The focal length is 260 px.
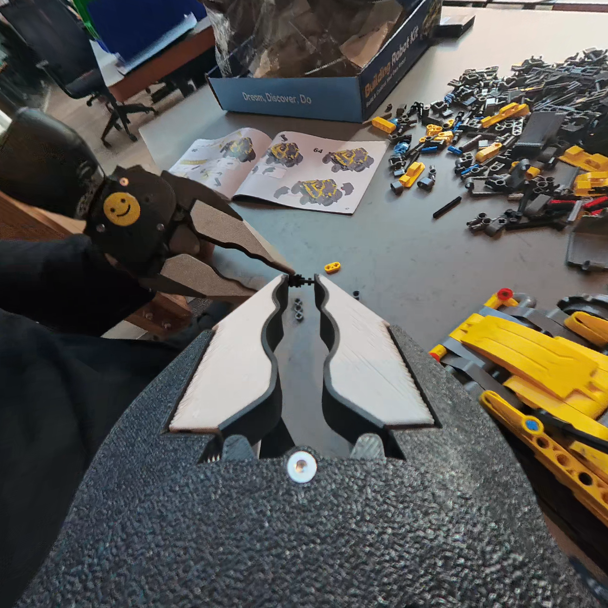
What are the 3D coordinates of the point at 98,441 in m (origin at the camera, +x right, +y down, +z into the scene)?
(-0.136, 0.091, 0.169)

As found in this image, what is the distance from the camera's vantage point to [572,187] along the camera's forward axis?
213 mm

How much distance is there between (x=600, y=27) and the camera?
30.5 cm

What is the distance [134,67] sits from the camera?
0.562 meters

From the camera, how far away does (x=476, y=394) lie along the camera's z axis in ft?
0.449

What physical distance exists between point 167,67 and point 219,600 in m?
0.850

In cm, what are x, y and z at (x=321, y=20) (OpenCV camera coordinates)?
(2.6, -40.6, 36.5)

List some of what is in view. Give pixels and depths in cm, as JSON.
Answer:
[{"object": "link", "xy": [332, 267], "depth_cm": 24.9}, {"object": "open instruction booklet", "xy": [296, 171], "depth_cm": 33.6}, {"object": "small black pin", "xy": [301, 281], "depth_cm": 15.2}, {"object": "grey table", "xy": [395, 263], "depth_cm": 23.5}, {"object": "yellow model vehicle", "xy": [526, 378], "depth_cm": 12.9}, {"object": "blue box", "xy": [296, 95], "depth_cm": 37.7}]

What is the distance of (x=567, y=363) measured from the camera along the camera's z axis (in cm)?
12.0

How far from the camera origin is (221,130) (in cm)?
47.3

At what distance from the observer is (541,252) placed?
200mm

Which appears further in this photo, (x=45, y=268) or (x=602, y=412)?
(x=45, y=268)

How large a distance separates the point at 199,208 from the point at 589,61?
1.440 ft

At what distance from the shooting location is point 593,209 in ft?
0.657

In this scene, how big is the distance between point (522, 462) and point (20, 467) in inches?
11.21

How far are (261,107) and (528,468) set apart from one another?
22.03 inches

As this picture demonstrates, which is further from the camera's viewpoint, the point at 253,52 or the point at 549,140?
the point at 253,52

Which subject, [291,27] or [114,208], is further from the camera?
[291,27]
